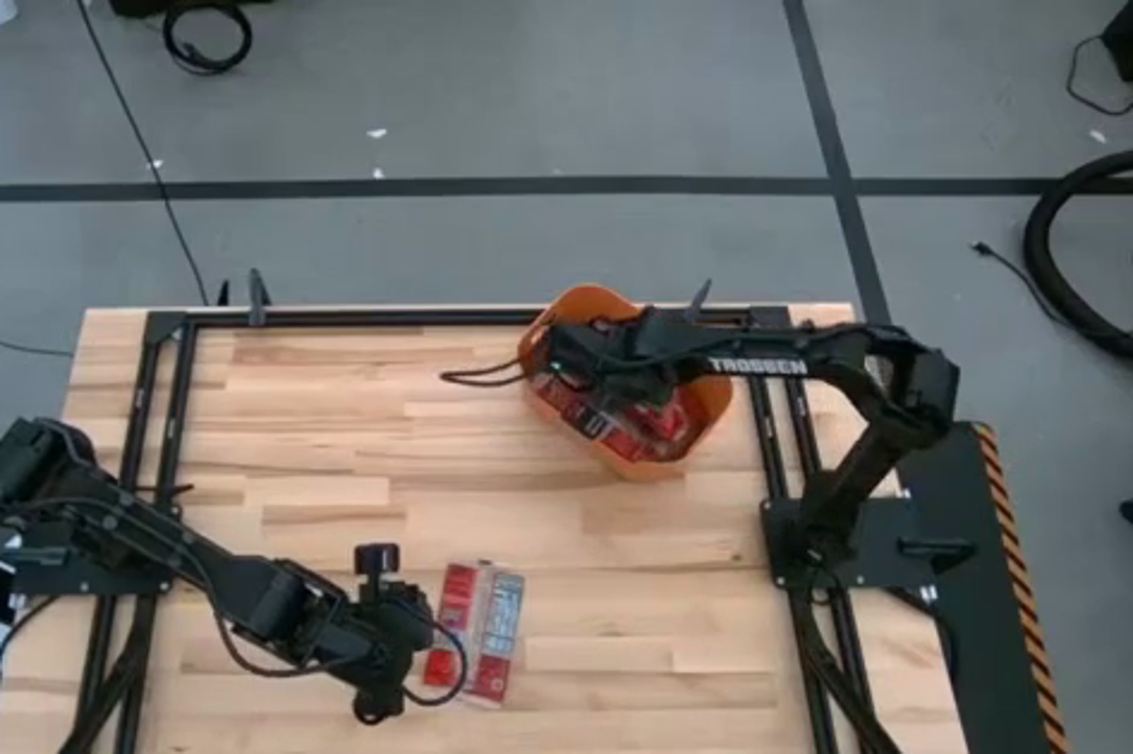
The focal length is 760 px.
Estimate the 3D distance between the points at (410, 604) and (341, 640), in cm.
10.7
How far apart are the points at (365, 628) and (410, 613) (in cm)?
7.9
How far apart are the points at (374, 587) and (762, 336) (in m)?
0.474
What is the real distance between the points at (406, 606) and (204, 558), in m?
0.207
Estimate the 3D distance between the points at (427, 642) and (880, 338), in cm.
51.7
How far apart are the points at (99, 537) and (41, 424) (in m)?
0.221
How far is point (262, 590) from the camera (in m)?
0.674
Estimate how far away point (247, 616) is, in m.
0.665
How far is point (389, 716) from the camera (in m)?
0.782
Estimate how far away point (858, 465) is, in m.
0.806
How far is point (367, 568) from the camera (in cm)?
83.0
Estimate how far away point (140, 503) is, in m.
0.652
